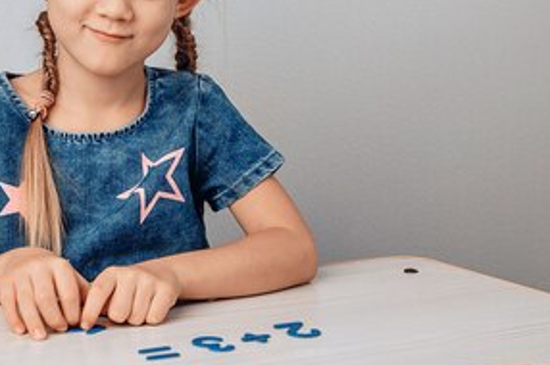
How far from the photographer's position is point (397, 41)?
79.5 inches

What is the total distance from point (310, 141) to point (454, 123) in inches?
12.8

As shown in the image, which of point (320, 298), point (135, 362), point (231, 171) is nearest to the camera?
point (135, 362)

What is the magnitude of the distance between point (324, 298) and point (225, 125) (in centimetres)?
31

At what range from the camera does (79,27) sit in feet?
3.71

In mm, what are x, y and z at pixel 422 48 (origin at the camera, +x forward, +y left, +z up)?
(2056, -261, 239)

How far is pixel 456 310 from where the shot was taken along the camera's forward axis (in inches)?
39.1

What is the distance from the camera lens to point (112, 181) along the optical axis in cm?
121

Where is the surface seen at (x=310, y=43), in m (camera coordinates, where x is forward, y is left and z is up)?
(1.92, -0.06, 0.23)

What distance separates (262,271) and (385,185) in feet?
3.36

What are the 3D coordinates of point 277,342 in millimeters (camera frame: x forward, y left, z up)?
(885, -2, -123)

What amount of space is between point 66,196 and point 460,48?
43.1 inches

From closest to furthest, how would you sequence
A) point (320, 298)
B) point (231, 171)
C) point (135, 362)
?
point (135, 362), point (320, 298), point (231, 171)

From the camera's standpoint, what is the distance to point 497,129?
219 cm

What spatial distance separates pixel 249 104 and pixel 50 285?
3.34ft

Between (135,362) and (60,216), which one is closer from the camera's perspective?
(135,362)

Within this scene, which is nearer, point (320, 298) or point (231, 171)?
point (320, 298)

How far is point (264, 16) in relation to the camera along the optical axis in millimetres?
1859

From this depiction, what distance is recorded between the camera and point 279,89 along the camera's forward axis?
1.90 m

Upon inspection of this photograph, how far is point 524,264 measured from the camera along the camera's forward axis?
2.28 meters

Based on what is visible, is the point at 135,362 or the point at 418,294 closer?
the point at 135,362

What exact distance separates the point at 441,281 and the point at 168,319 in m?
0.29

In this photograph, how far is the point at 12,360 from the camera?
2.70 feet
